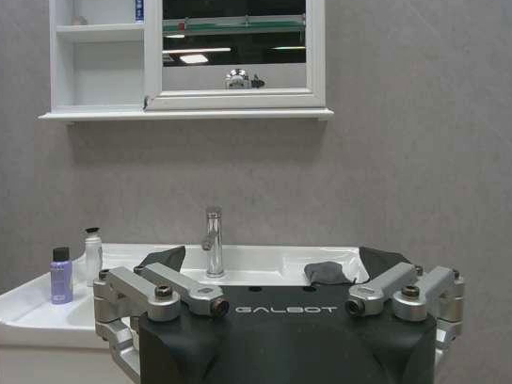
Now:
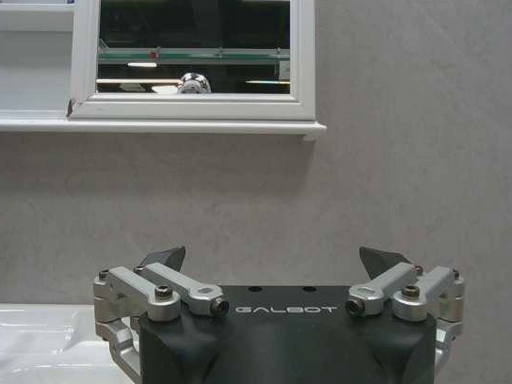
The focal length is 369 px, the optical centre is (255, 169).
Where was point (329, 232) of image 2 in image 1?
[339, 190]
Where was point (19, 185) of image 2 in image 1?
[107, 159]
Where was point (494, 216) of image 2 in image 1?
[470, 178]
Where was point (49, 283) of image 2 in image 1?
[133, 229]
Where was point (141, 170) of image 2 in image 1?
[195, 146]
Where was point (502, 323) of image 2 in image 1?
[472, 259]
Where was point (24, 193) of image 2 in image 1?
[110, 164]
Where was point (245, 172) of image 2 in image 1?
[273, 146]
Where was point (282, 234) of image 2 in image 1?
[303, 193]
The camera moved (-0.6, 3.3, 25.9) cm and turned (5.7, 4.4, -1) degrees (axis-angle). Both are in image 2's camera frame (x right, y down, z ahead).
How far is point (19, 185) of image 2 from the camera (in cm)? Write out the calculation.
Same point in image 1: (107, 159)
Lens distortion: small
Without the rotation = (107, 159) rotated by (-5.7, -4.4, 1) degrees = (73, 193)
Shift in x = 73 - 19 = 54 px
Pixels from centre = 73 - 255 = -182 px
Depth = (focal length × move right - pixels from centre × move ahead) / shift = (369 × (-0.6) - (-182) × 25.9) / 54 = (-221.4 - (-4713.8)) / 54 = 4492.4 / 54 = 83.2 cm
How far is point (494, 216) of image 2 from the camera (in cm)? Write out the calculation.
Same point in image 1: (470, 178)
Lens distortion: small
Without the rotation = (470, 178) rotated by (-5.7, -4.4, 1) degrees = (435, 217)
Shift in x = 435 - 494 = -59 px
Pixels from centre = 435 - 255 = 180 px
Depth = (focal length × move right - pixels from centre × move ahead) / shift = (369 × (-0.6) - 180 × 25.9) / (-59) = (-221.4 - 4662) / (-59) = -4883.4 / (-59) = 82.8 cm
